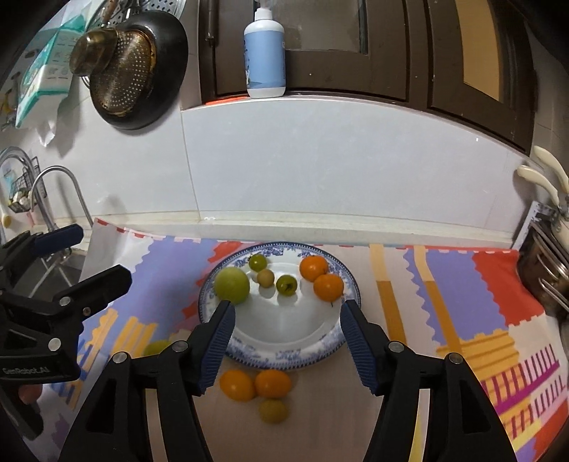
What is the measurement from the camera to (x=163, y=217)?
39.4 centimetres

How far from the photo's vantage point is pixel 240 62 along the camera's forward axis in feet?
0.880

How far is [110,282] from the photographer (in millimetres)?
91

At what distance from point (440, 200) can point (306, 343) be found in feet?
1.061

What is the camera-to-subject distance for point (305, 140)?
0.290 metres

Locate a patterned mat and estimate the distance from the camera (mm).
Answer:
(458, 284), 293 mm

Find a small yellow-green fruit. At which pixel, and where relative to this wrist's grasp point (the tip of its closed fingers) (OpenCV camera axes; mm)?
[272,411], offset (-15, 116, 29)

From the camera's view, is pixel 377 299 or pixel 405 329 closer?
pixel 405 329

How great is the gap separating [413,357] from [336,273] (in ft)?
0.837

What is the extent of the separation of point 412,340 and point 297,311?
6.23 inches

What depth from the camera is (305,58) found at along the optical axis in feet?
0.856

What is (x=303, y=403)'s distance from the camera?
18.1 cm

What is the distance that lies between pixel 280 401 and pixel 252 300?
0.145 meters

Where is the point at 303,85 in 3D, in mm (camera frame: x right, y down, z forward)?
(25, -262, 290)

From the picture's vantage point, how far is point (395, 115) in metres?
0.246

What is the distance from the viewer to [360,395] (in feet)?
0.600

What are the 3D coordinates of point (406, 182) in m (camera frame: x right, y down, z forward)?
(0.192, -0.100, 0.307)

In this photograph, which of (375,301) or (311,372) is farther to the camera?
(375,301)

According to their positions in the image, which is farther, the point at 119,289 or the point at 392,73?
the point at 392,73
